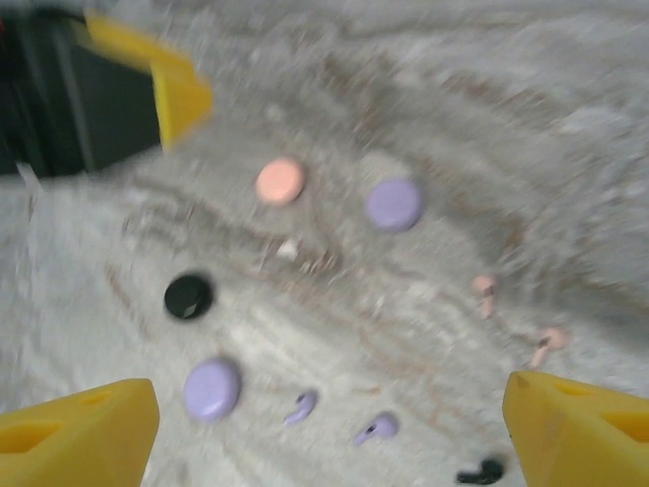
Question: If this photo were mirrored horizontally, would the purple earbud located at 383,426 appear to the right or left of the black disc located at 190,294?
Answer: left

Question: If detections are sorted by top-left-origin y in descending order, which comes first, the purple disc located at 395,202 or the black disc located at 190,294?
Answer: the black disc

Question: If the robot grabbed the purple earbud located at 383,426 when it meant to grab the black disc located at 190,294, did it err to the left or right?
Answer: right

